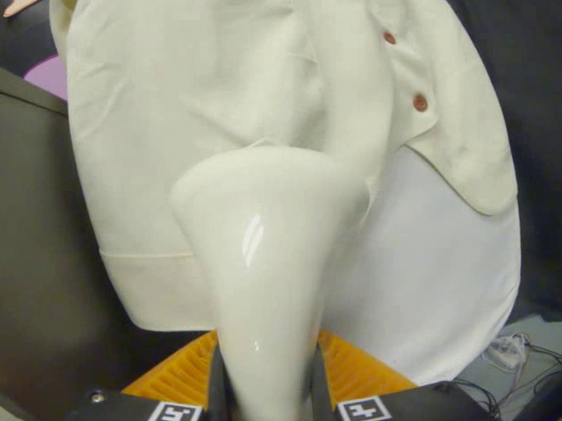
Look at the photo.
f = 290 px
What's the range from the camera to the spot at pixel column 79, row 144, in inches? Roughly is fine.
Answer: 6in
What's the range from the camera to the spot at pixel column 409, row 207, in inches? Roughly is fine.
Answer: 8in
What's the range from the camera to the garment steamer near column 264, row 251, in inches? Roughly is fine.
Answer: 5in
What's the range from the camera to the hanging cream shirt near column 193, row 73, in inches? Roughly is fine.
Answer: 6in
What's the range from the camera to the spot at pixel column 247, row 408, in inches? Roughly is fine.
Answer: 4in
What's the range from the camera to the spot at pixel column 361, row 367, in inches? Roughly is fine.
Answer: 4in
